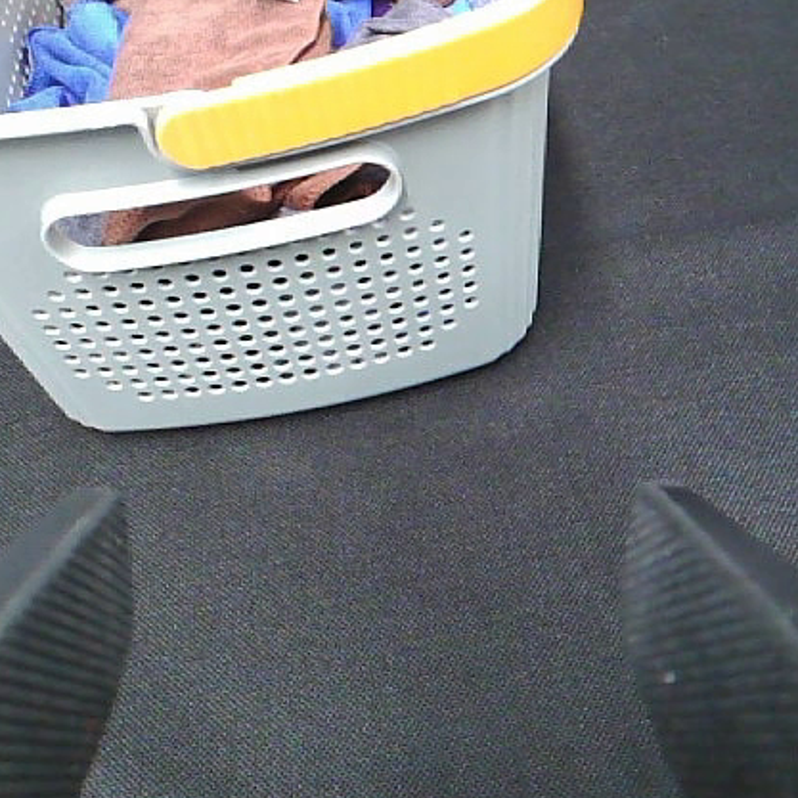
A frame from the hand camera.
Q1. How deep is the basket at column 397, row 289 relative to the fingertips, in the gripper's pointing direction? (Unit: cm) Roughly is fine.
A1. 25

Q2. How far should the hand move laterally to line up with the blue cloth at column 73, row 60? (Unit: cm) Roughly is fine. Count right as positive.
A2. -15

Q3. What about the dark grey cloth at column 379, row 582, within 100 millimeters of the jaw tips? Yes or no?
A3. no

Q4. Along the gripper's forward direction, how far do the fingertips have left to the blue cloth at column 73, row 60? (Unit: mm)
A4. 403

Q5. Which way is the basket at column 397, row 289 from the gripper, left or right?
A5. right

